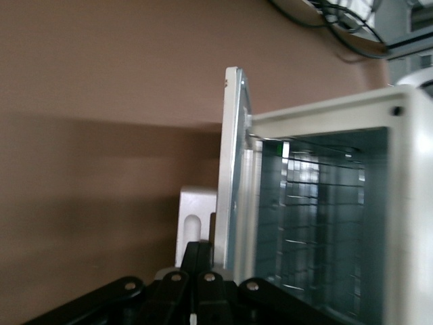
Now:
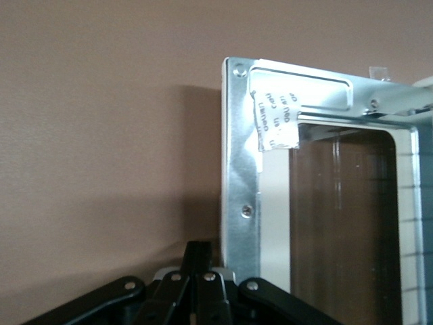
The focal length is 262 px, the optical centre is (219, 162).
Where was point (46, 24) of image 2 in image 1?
out of view
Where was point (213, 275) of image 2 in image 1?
on the gripper
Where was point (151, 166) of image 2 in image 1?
[48, 157]
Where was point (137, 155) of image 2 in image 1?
[37, 149]
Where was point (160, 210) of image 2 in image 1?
[53, 189]
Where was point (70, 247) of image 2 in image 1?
out of view
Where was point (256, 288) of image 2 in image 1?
on the gripper
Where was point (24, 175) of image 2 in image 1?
out of view
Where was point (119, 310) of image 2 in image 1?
on the gripper
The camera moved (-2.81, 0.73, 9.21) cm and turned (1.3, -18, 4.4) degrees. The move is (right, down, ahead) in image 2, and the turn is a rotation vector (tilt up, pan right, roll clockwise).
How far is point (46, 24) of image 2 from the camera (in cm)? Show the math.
Same point in image 1: out of view, so can't triangulate
Depth by eye ≈ 14.6 cm
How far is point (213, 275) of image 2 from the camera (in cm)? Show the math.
Same point in image 1: it moves with the camera, so can't triangulate
Depth by eye ≈ 10.7 cm
